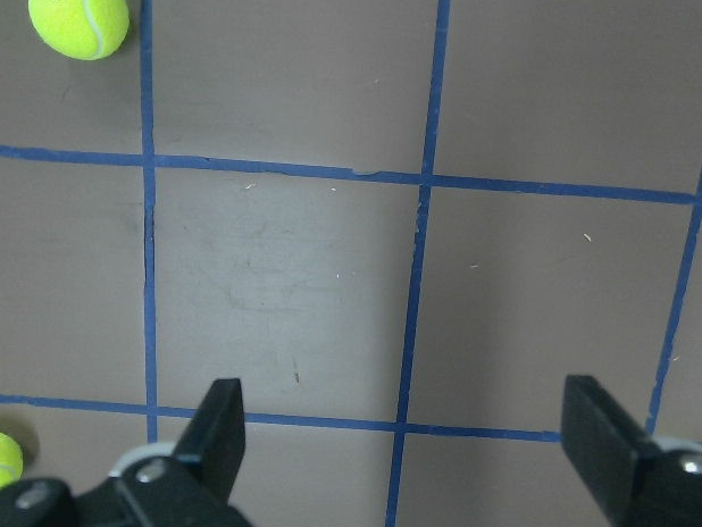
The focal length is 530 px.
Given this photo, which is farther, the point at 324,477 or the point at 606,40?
the point at 324,477

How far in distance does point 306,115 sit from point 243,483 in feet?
1.167

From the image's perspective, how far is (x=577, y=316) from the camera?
47.7 centimetres

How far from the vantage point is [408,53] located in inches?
17.32

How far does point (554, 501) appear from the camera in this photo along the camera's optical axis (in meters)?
0.509

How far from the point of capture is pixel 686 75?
1.438 ft

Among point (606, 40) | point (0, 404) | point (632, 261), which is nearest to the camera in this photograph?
point (606, 40)

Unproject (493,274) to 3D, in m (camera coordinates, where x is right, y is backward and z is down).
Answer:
(0.129, -0.473, 0.010)

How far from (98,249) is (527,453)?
443 millimetres

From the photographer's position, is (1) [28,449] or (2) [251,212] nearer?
(2) [251,212]

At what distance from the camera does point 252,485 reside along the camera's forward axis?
51.7 cm

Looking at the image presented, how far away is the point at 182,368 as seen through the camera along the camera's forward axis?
49.7cm

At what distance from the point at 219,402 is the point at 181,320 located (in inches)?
15.08

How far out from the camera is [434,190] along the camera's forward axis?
0.461 m

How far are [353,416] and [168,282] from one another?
0.213 m

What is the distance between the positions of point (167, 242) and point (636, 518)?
0.445 meters

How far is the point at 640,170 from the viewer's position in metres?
0.453

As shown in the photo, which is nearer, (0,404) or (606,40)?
(606,40)

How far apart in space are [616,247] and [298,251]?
0.285 m

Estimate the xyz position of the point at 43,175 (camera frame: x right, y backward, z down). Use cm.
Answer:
(-27.0, -46.5, -7.8)

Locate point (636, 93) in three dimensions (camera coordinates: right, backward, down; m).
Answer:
(0.243, -0.442, -0.145)

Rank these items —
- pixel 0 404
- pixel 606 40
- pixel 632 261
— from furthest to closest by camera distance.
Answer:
pixel 0 404 > pixel 632 261 > pixel 606 40

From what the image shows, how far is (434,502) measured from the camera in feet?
1.687
